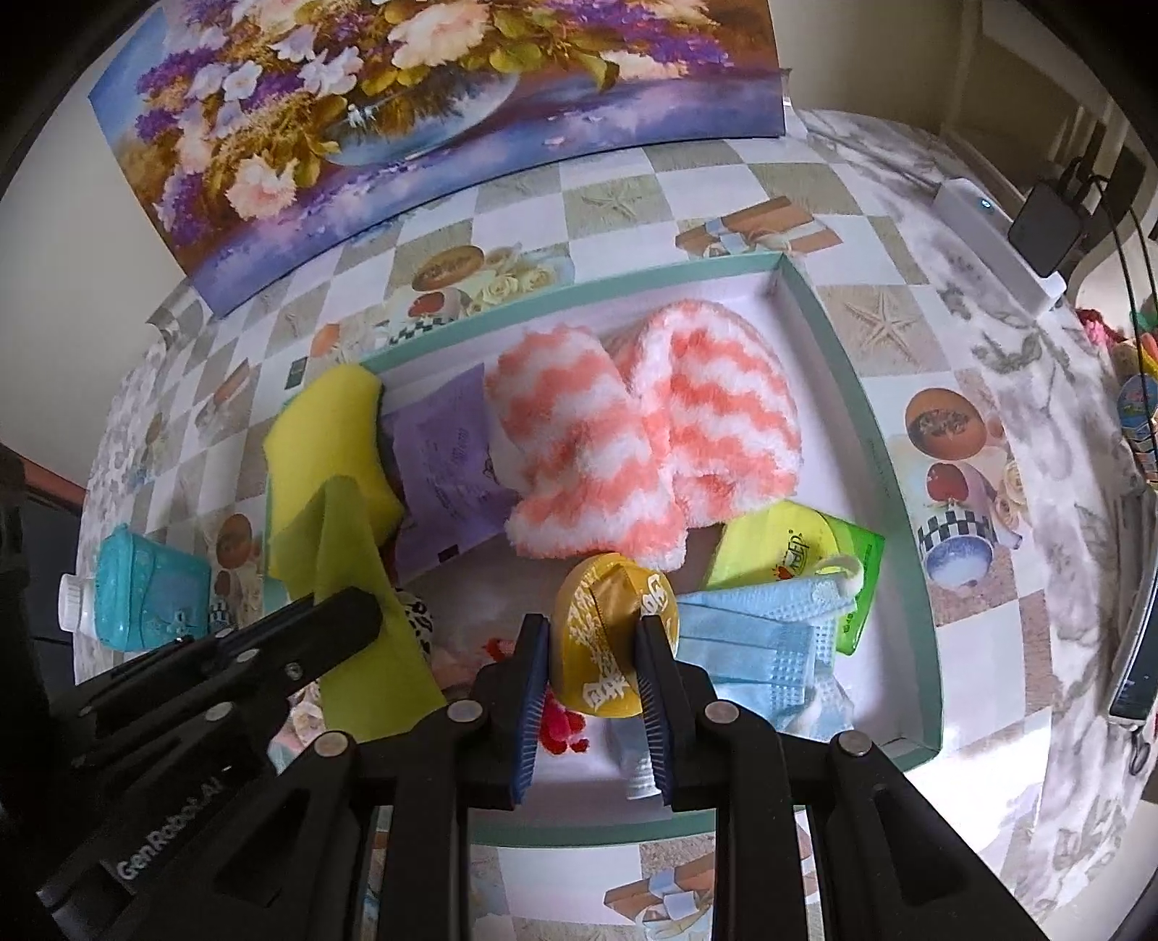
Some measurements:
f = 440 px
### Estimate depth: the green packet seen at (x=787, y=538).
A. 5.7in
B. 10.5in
A

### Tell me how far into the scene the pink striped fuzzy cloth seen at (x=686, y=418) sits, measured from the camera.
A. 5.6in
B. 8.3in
A

